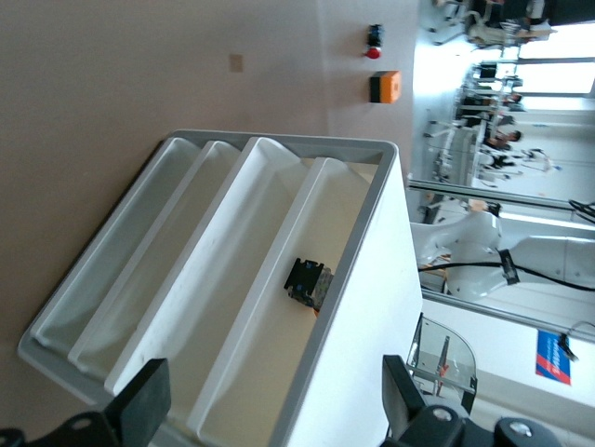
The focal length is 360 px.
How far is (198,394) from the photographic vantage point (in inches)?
10.76

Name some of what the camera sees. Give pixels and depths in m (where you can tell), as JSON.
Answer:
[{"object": "uppermost drawer", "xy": [260, 363]}, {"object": "small dark button", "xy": [310, 283], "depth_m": 0.318}]

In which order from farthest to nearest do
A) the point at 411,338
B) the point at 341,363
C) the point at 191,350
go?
the point at 411,338
the point at 191,350
the point at 341,363

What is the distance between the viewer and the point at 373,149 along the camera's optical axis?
1.036 feet

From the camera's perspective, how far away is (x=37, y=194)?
33.2 cm

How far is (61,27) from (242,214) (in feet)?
0.77

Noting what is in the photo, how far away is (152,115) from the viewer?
423mm

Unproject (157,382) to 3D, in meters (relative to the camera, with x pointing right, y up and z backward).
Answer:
(-0.055, -0.059, -0.138)

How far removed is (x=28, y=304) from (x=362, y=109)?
2.847 ft

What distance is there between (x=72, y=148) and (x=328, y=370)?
317 mm

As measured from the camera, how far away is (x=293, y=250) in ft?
1.05

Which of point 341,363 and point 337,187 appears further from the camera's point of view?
point 337,187

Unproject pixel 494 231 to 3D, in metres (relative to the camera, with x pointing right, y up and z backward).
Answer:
(0.480, -0.009, -0.887)

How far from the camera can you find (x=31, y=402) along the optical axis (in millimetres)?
360

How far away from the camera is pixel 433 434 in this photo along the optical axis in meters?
0.10

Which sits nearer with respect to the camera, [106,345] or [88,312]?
[106,345]

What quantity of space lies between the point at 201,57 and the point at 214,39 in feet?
0.12

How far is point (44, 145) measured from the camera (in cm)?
32.9
